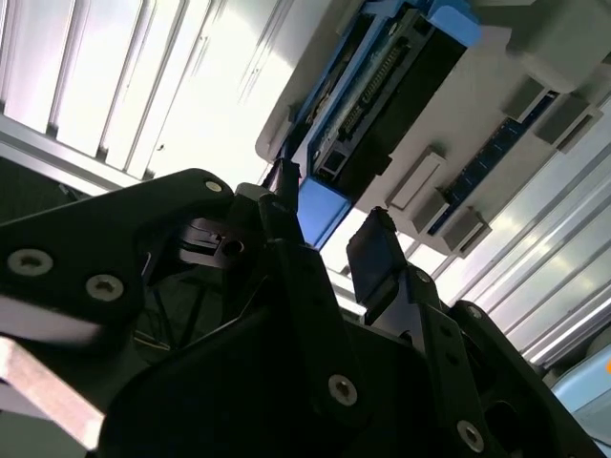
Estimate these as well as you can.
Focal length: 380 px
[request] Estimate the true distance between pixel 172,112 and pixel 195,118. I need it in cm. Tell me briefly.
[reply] 1.8 centimetres
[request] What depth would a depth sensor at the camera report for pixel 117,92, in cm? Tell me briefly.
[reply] Roughly 28.5 centimetres from the viewpoint.
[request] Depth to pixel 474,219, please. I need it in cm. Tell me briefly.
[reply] 31.5 centimetres or so.
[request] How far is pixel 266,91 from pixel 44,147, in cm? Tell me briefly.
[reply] Best guess: 18.9 centimetres.
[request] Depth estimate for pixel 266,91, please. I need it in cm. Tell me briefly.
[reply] Around 28.5 centimetres.
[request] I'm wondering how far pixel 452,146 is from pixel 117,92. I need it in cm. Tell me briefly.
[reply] Around 26.2 centimetres, point to point.
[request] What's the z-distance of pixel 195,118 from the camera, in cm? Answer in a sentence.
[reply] It's about 29.6 centimetres away.
